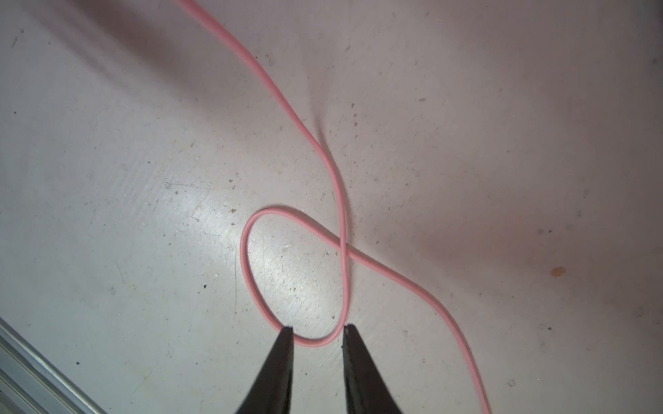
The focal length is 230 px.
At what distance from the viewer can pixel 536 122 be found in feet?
0.456

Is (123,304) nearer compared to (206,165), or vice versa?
(206,165)

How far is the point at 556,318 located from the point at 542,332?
12 millimetres

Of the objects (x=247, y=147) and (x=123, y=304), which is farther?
(x=123, y=304)

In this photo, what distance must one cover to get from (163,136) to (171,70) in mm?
44

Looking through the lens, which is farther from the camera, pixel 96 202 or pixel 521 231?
pixel 96 202

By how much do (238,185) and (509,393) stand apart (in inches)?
9.09

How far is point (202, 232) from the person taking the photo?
17.8 cm

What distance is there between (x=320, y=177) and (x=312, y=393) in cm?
15.4

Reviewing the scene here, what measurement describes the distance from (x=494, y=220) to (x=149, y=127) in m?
0.249

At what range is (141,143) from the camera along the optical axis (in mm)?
177

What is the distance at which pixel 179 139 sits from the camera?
0.172 meters

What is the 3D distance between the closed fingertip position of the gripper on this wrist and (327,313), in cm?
7.9

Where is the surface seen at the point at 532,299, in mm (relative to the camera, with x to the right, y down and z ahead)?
(138, 57, 149)

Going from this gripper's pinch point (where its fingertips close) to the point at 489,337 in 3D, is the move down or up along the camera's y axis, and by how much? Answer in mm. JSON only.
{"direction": "down", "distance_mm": 32}

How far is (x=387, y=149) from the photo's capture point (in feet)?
0.499

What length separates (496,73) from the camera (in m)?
0.139

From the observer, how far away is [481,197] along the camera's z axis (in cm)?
14.7

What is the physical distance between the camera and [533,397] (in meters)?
0.155

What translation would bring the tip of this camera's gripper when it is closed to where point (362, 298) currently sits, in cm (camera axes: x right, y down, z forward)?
(3.3, 1.2, 7.1)

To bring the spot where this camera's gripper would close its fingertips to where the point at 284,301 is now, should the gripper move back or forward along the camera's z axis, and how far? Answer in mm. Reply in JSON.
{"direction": "forward", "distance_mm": 79}

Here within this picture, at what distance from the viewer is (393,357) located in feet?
0.545

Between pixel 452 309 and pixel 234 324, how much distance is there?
159 millimetres

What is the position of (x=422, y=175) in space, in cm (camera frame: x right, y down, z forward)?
(6.7, -1.8, 15.1)

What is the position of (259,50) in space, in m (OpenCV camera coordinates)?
(-0.040, -0.098, 0.157)
